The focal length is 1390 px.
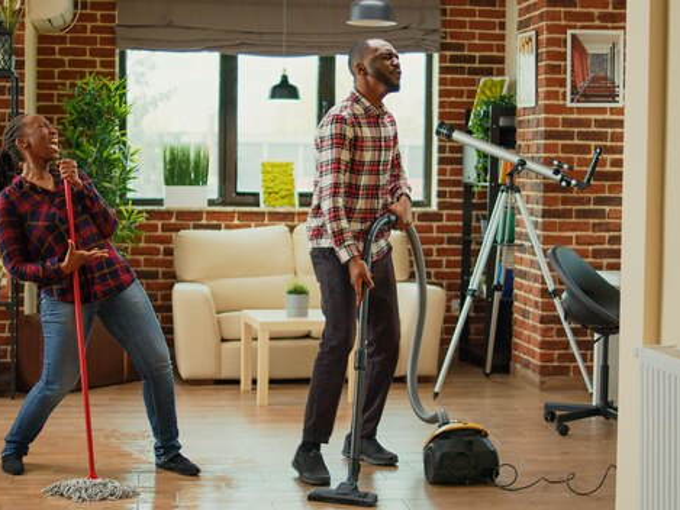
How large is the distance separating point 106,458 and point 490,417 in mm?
2090

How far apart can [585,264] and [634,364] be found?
9.19 ft

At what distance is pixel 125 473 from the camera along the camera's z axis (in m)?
5.78

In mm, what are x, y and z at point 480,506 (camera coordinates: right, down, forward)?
(534, 957, 5305)

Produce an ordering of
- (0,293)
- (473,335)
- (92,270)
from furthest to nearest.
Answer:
(473,335), (0,293), (92,270)

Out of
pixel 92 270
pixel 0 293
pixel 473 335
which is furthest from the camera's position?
pixel 473 335

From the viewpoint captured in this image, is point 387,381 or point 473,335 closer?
point 387,381

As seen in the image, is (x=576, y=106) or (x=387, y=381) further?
(x=576, y=106)

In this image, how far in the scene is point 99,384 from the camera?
7968mm

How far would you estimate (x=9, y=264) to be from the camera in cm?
542

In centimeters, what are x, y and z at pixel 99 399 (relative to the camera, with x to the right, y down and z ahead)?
(-132, 79, 759)

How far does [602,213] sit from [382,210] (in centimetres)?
283

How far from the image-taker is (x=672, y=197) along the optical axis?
419 cm

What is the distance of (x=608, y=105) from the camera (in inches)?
316

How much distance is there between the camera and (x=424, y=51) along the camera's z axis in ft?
30.0

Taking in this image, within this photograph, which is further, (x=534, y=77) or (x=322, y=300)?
(x=534, y=77)

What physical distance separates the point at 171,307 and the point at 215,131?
123 cm

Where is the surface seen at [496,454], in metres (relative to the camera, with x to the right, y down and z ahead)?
(0.63, 0.81, 5.64)

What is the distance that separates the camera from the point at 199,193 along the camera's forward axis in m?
8.95

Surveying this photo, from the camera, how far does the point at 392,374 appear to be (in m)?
5.95

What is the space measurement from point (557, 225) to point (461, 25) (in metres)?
1.88

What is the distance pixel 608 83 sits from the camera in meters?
8.04

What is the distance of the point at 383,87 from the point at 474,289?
7.37 feet
